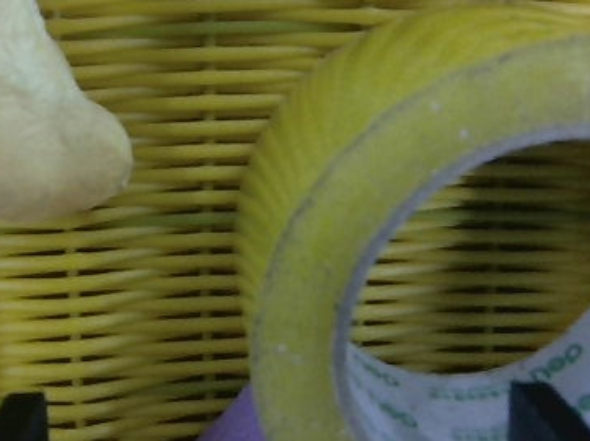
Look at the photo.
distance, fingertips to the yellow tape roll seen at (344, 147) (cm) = 7
